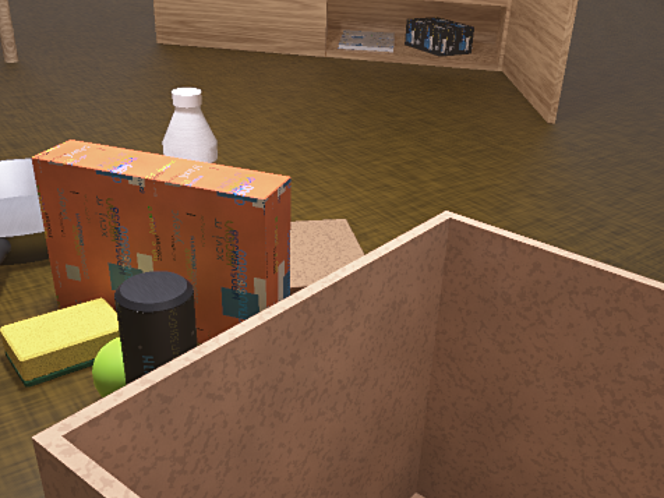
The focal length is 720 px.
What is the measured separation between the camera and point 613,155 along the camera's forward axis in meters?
1.210

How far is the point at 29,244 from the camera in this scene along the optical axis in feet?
2.559

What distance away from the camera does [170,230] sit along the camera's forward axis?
2.064 feet

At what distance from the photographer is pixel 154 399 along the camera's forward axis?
26.9cm

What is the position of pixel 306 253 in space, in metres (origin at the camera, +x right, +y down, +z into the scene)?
(-0.028, 0.005, 0.786)

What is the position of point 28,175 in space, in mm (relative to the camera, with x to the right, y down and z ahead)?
(-397, -96, 960)

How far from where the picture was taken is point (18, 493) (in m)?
0.504

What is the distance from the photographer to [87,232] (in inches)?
26.08

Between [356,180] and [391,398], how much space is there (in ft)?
2.171

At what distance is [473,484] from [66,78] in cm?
131.9

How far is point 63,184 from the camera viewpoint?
64.8 centimetres

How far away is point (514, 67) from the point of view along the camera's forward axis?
5.315 ft

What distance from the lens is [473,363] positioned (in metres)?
0.435

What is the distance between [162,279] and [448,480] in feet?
0.797

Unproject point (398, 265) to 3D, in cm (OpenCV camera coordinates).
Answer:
(3.5, 0.9, 38.2)
